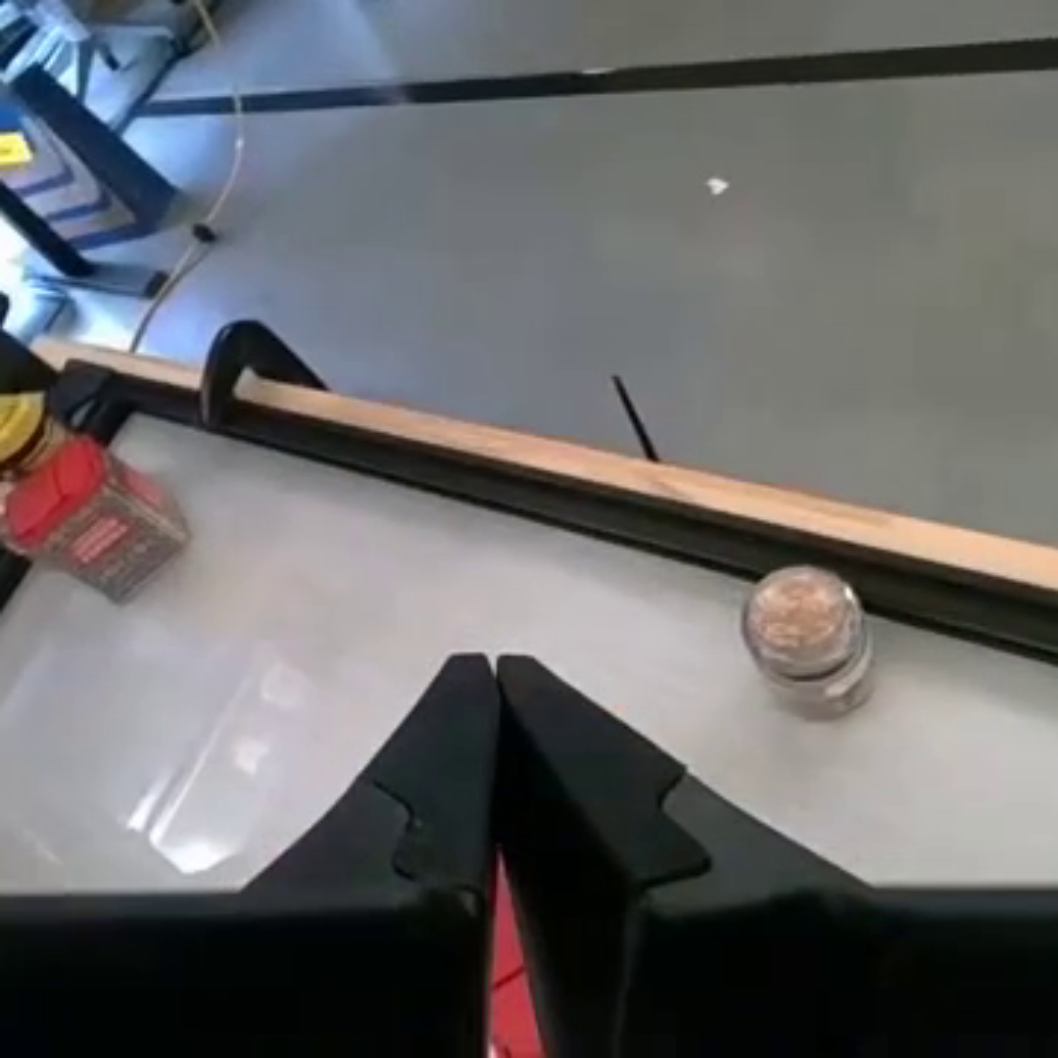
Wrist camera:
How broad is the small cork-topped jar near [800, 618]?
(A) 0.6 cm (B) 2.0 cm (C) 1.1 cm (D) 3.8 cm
D
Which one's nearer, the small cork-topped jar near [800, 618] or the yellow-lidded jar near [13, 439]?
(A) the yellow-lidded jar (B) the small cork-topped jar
B
